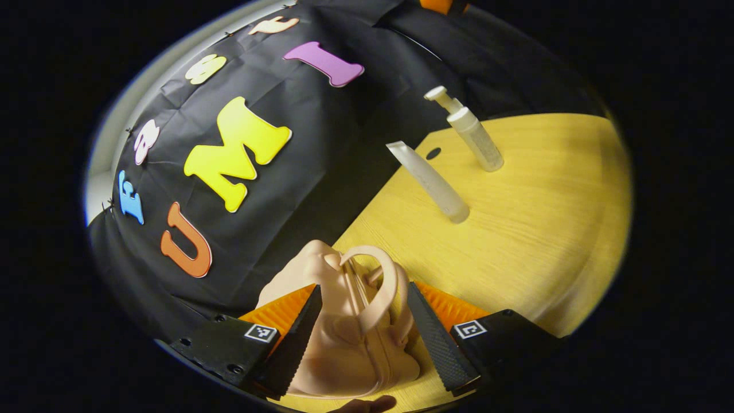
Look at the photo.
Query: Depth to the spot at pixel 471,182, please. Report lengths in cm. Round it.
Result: The depth is 32 cm.
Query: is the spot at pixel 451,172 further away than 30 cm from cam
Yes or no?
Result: Yes.
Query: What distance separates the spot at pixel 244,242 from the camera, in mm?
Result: It's roughly 497 mm from the lens.
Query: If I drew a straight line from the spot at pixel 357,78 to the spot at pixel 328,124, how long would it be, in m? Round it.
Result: It comes to 0.22 m.
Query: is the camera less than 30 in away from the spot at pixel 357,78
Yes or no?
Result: Yes.
